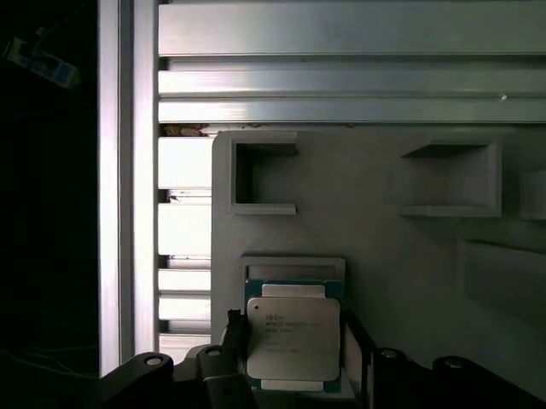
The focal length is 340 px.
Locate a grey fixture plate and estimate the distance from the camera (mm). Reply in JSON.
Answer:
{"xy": [384, 230], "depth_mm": 192}

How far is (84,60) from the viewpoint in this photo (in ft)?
3.320

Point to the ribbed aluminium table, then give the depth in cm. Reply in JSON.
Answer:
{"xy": [341, 33], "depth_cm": 19.8}

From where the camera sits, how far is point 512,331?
19.1 cm

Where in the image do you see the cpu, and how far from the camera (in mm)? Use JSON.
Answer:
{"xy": [293, 331], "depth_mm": 151}

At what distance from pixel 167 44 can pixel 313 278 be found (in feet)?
0.533

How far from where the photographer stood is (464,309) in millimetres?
192

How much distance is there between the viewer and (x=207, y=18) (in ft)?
0.659

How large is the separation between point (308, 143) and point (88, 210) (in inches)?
40.08

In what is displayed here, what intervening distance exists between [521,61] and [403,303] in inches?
6.19

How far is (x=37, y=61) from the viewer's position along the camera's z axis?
1.015 metres

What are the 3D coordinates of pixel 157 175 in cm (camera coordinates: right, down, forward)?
(-6.9, -2.2, 20.5)

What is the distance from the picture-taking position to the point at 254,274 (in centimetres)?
18.6

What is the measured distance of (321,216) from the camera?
19.4cm

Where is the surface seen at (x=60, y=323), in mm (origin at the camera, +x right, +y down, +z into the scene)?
(-661, 354, 1051)

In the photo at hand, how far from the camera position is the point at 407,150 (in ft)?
0.605

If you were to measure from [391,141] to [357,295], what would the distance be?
90 millimetres
